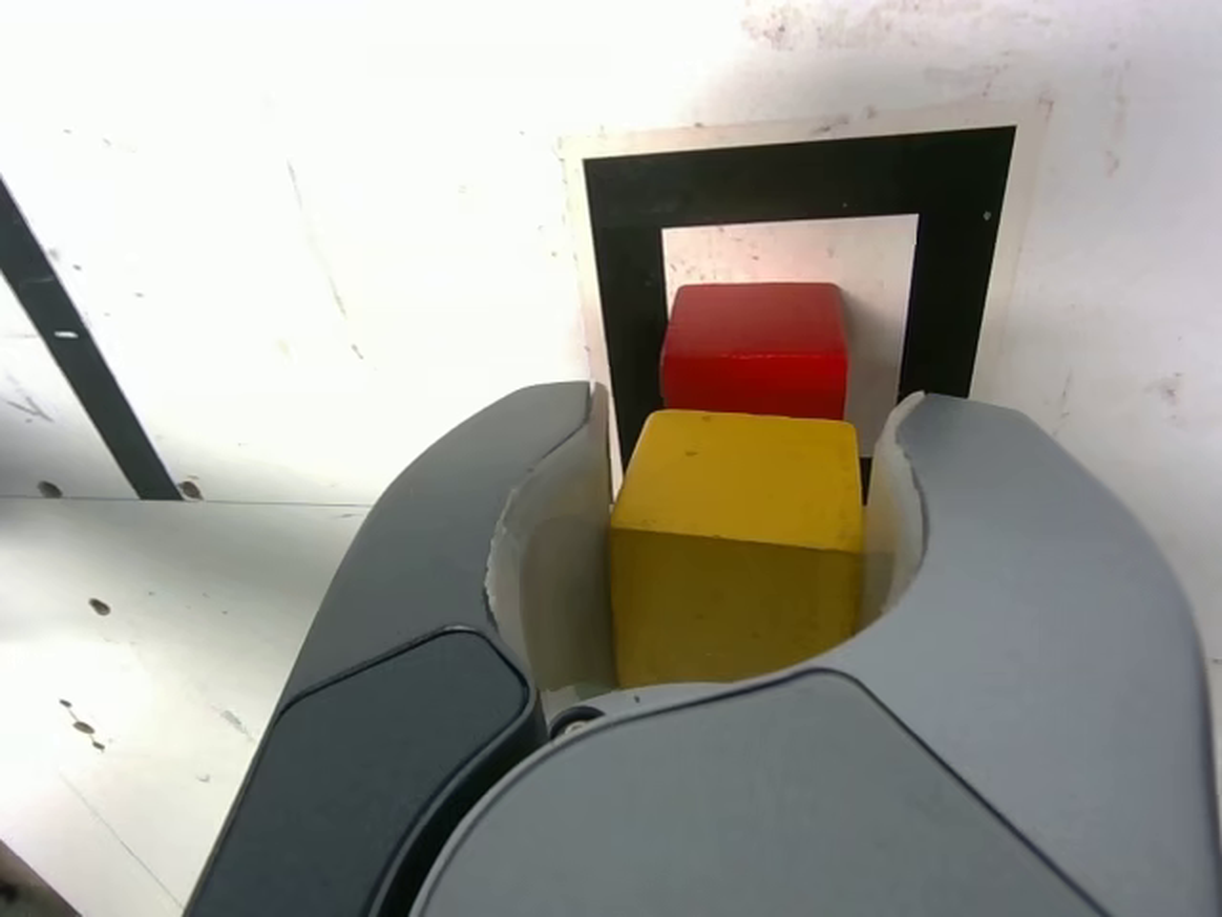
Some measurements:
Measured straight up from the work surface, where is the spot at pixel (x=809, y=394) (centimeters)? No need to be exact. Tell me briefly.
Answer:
Its height is 4 centimeters.
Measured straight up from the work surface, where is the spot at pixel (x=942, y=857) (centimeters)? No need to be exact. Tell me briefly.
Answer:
It's 16 centimeters up.
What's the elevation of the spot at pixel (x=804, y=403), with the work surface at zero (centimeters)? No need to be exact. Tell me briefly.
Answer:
It's 4 centimeters up.
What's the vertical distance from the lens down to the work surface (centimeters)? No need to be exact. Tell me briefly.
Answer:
It's 19 centimeters up.
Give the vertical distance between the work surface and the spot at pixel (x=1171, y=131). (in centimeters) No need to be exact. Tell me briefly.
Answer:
It's 0 centimeters up.
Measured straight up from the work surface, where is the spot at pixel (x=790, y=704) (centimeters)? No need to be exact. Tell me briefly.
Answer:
Its height is 15 centimeters.
